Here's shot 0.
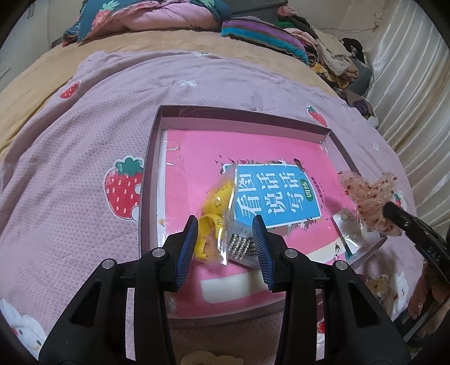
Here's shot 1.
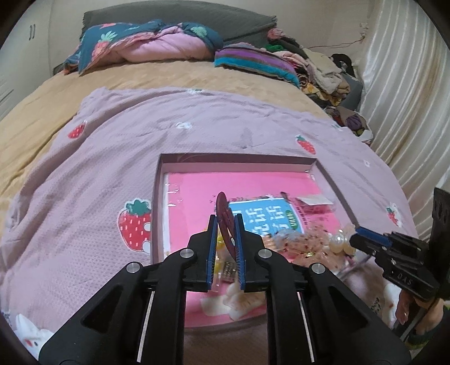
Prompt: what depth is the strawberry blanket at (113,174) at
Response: Maybe 22.4cm.

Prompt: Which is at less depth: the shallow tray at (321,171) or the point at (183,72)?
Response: The shallow tray at (321,171) is the nearer one.

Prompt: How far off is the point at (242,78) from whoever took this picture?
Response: Close to 77.7cm.

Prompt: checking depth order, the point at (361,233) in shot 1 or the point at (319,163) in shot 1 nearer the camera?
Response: The point at (361,233) in shot 1 is in front.

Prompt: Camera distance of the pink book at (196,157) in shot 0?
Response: Maybe 20.4cm.

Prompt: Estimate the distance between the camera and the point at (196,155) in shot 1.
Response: Around 25.7cm.

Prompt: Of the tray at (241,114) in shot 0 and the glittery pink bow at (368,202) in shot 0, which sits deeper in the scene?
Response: It would be the tray.

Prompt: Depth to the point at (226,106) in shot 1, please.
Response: 45.7cm or so.

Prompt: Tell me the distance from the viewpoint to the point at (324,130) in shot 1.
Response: About 52.9cm from the camera.

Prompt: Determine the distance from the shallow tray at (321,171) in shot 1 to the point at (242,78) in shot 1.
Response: Best guess: 68.7cm.

